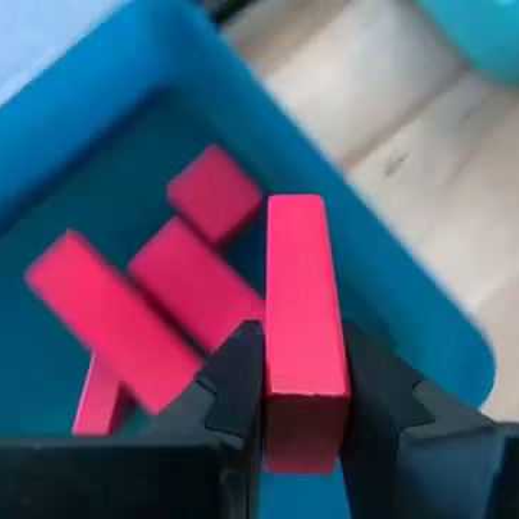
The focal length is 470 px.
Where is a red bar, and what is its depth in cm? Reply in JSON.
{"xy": [303, 312], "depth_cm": 9.0}
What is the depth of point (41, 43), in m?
0.23
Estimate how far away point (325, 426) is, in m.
0.08
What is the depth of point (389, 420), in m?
0.06
